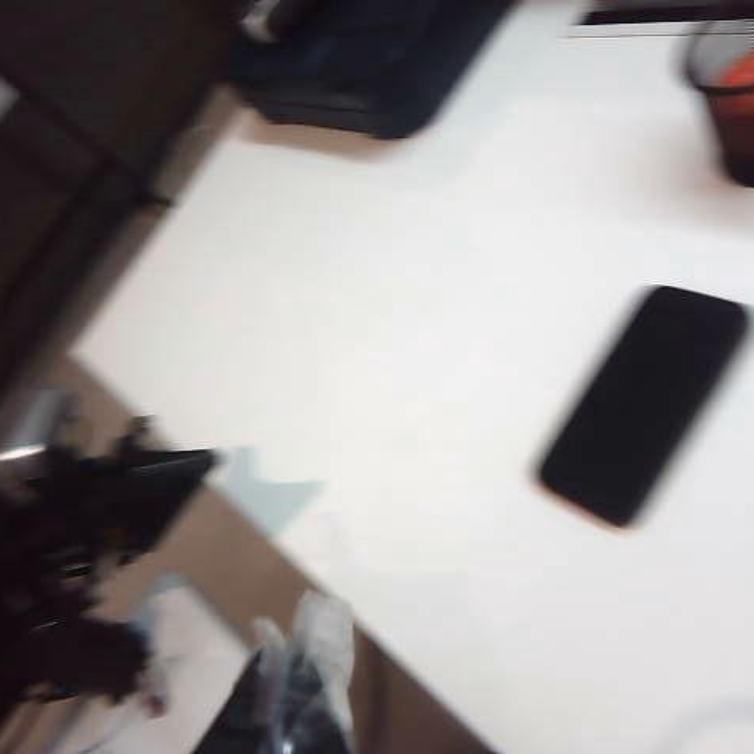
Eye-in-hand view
- the phone near (x=627, y=424) distance from fingertips: 41.7 cm
